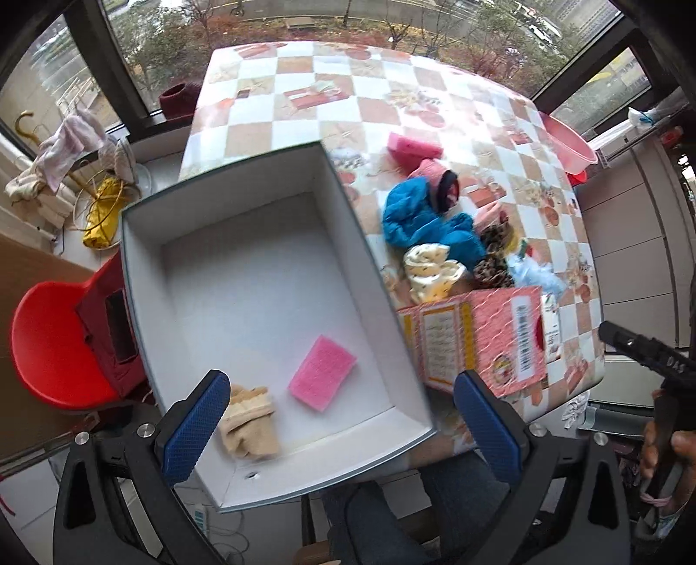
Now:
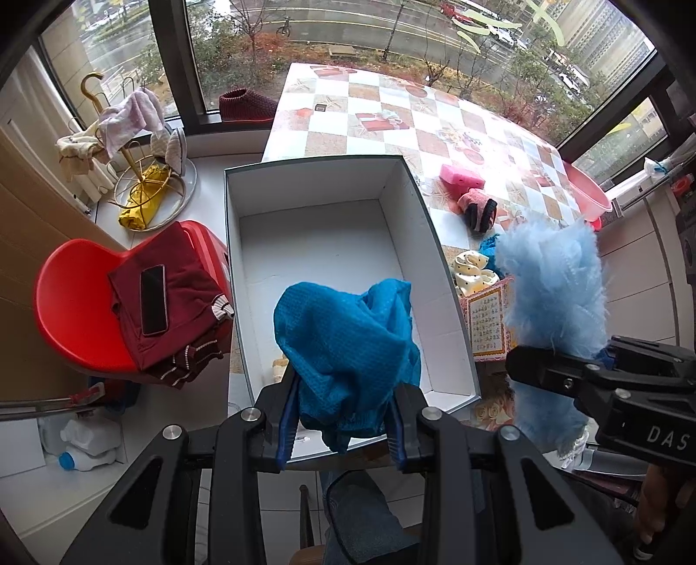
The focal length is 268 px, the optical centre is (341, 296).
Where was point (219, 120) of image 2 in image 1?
[163, 119]
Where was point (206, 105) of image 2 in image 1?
[148, 107]
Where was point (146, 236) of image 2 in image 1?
[109, 255]
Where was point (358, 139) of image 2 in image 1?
[287, 122]
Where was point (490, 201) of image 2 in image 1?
[446, 174]
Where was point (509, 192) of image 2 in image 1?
[477, 155]
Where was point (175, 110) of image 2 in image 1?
[118, 119]
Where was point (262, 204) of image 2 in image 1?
[178, 228]
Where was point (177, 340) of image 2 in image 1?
hidden
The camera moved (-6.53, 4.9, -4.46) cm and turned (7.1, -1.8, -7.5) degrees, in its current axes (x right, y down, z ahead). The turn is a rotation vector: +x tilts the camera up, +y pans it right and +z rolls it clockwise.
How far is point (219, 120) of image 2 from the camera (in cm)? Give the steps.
In image 1: (163, 119)
Lens distortion: too large to triangulate
Estimated depth ~ 78.7 cm
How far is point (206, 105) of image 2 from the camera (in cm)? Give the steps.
In image 1: (148, 107)
Lens distortion: too large to triangulate
Estimated depth ~ 76.3 cm
